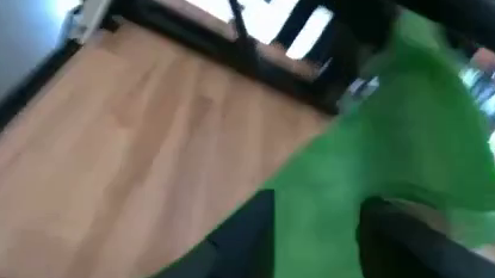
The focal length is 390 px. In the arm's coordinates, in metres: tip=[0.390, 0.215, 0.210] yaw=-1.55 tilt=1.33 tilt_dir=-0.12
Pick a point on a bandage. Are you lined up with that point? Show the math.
Bandage: pixel (394, 150)
Where the gripper would land if lowered straight down: (286, 241)
Offset right in the picture ≈ 0.014 m
Offset up in the picture ≈ 0.011 m
Picture right, in the arm's axes = (cos(yaw), sin(yaw)) = (cos(-1.55), sin(-1.55)) = (0.021, -1.000)
Picture up, in the arm's axes = (-sin(yaw), cos(yaw)) = (1.000, 0.021)
Move = offset right × picture right + offset up × picture up = 0.014 × (0.021, -1.000) + 0.011 × (1.000, 0.021) = (0.011, -0.014) m
Target = tip + move = (0.390, 0.215) + (0.011, -0.014) = (0.401, 0.201) m
Length of the move = √(0.011² + (-0.014)²) = 0.018 m
Lined up (within 0.02 m)? 0.018 < 0.02, so yes
